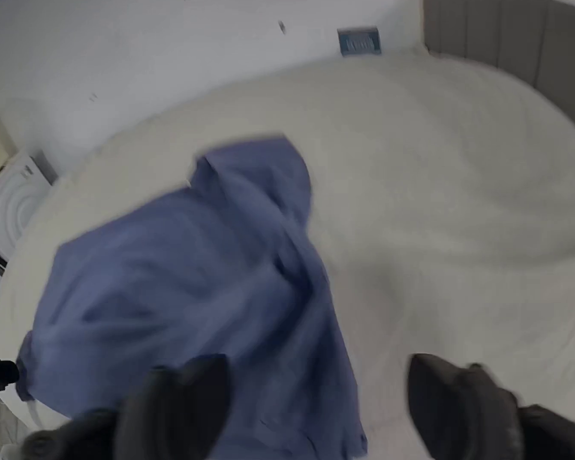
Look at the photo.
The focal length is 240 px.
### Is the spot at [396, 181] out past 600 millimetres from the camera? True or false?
false

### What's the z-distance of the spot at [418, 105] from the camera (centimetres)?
The camera is 37.4 centimetres from the spot at [418, 105].

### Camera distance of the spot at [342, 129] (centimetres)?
Roughly 36.6 centimetres.

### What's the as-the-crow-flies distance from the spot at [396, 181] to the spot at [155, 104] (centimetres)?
Roughly 118.2 centimetres in a straight line.

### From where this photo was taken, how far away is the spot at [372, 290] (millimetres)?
That's 192 millimetres.

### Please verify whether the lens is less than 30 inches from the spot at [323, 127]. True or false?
true

